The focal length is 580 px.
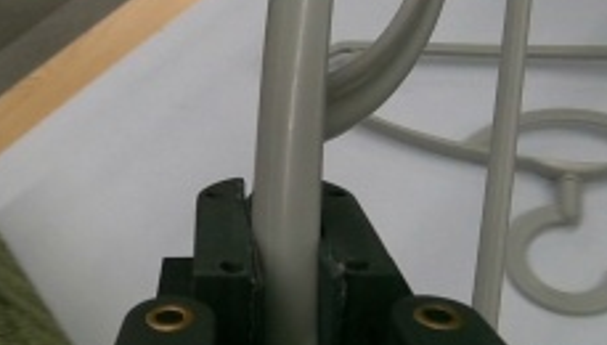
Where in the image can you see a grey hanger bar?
[292, 274]

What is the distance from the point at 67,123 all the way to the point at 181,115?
10.2 centimetres

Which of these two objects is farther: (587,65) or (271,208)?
(587,65)

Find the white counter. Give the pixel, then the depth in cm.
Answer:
(102, 181), 41.8 cm

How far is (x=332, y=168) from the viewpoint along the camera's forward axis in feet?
1.303

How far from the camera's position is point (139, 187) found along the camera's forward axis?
1.346 feet

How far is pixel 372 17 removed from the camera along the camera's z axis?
48.1cm

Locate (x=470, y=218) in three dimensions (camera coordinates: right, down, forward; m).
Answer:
(0.097, 0.028, 0.361)

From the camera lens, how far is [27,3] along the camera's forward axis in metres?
1.670

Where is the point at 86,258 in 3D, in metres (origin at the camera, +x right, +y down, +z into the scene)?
(-0.150, 0.060, 0.379)

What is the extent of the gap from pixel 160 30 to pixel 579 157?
346 millimetres

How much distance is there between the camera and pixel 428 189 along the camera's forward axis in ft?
1.236

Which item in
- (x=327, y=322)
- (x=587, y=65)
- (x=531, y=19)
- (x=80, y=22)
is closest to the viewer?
(x=327, y=322)

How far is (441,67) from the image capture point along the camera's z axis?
43.7 cm

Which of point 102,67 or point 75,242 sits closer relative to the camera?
point 75,242

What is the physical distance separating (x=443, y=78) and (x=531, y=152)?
8.4 centimetres

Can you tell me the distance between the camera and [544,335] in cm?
31.5

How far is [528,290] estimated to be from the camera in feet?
1.071

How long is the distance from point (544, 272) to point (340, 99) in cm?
25.1
